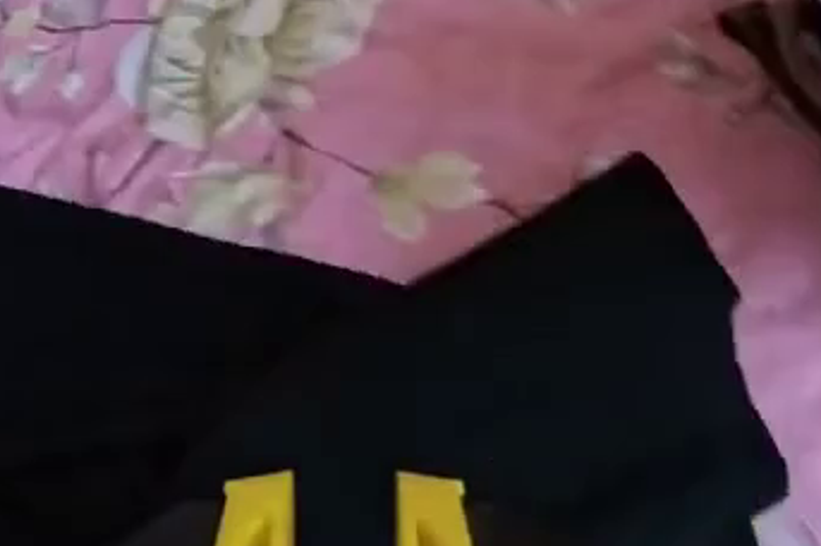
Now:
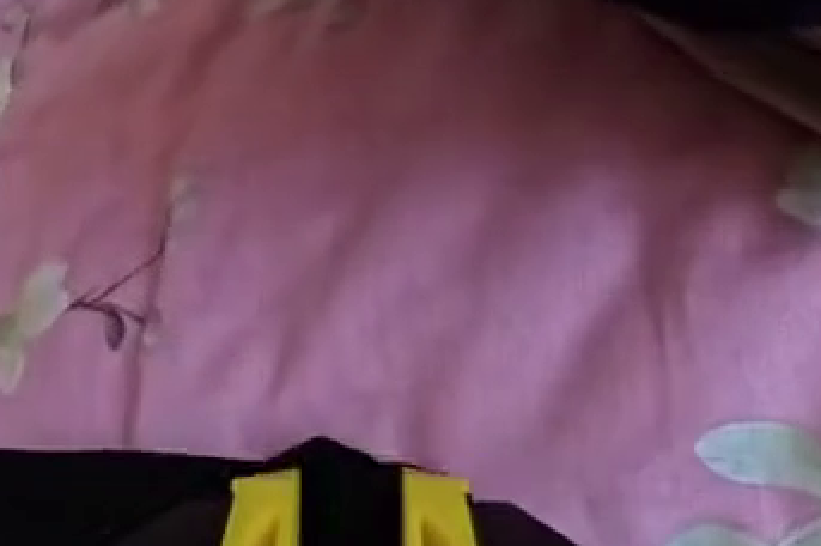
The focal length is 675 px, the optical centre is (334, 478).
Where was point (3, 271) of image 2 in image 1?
[384, 136]
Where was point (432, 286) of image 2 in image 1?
[776, 314]
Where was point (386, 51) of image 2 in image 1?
[756, 156]
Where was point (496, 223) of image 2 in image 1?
[812, 296]
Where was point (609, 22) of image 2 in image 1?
out of view
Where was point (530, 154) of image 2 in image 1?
out of view
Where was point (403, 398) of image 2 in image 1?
[753, 370]
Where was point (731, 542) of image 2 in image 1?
out of view
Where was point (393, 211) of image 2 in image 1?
[757, 259]
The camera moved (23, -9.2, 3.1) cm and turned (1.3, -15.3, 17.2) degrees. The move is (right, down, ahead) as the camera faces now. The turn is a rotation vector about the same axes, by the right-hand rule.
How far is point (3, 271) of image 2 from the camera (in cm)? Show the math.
Match in image 1: (384, 136)
Lens distortion: too large to triangulate
Estimated depth ≈ 30.6 cm
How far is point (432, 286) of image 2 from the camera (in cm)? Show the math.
Match in image 1: (776, 314)
Lens distortion: too large to triangulate
Estimated depth ≈ 20.1 cm
